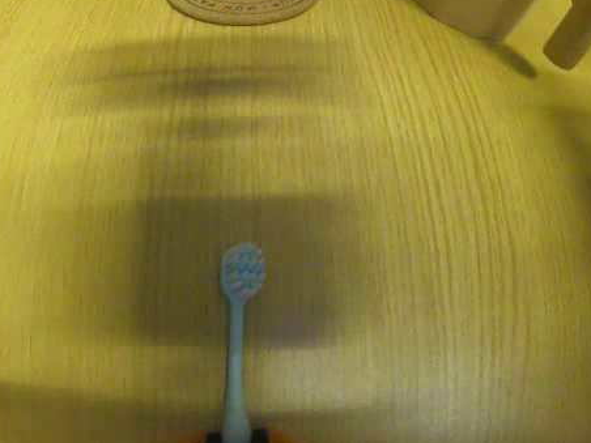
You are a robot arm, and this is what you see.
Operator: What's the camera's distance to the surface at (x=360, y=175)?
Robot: The camera is separated from the surface at (x=360, y=175) by 17.2 centimeters.
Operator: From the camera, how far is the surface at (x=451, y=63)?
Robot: Seen from the camera, the surface at (x=451, y=63) lies at a depth of 20.5 centimeters.
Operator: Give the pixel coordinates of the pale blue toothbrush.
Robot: (x=238, y=331)
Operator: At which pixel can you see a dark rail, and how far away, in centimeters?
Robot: I don't see the dark rail anywhere in the frame.
